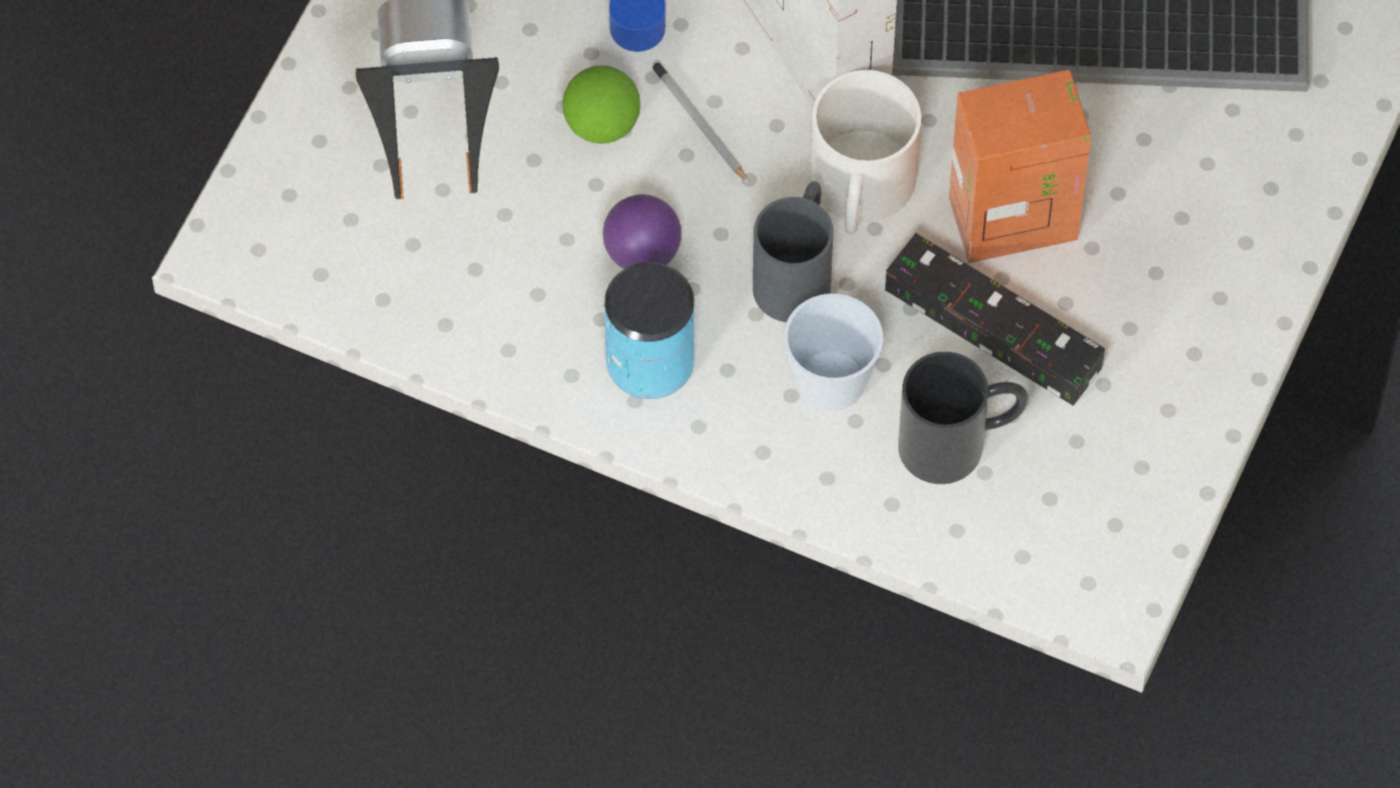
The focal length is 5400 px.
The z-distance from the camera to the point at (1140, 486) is 446 cm.
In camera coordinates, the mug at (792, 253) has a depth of 455 cm.
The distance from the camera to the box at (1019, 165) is 442 cm.
